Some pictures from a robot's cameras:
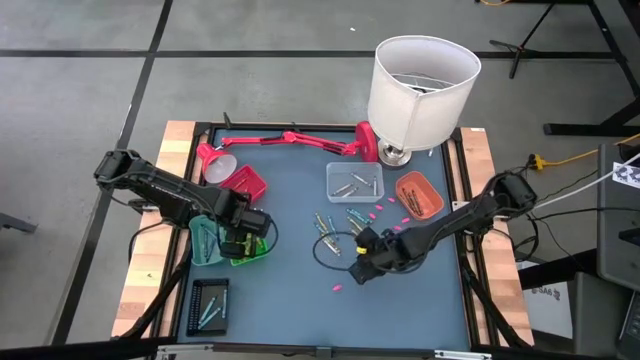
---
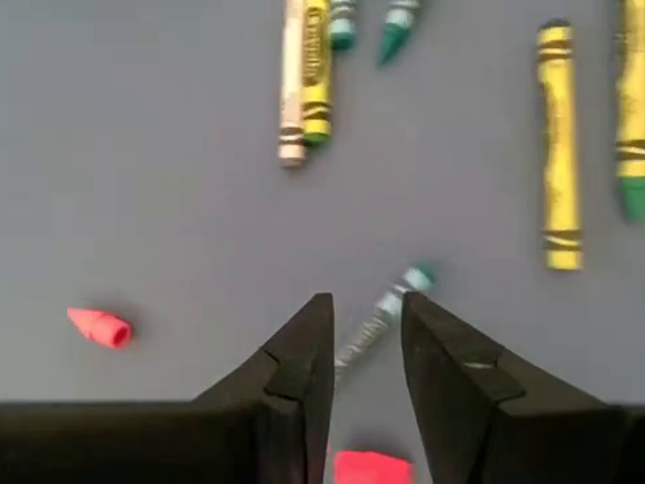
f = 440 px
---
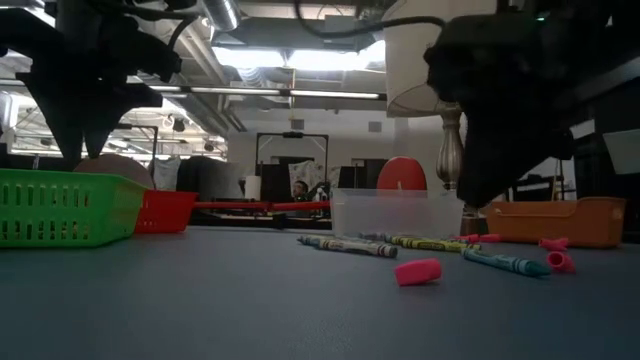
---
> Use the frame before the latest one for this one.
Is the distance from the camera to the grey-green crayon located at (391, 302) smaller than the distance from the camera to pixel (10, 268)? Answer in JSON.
{"answer": true}
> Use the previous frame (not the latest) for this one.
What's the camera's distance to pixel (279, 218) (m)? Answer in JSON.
{"answer_m": 0.166}
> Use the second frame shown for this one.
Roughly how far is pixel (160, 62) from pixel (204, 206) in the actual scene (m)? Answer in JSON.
{"answer_m": 0.065}
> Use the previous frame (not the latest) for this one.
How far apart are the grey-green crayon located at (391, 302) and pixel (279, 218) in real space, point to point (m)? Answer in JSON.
{"answer_m": 0.052}
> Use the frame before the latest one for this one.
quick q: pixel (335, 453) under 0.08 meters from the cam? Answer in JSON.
{"answer": false}
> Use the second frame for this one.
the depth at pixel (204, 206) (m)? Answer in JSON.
{"answer_m": 0.175}
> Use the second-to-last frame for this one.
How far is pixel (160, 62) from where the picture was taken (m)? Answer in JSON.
{"answer_m": 0.183}
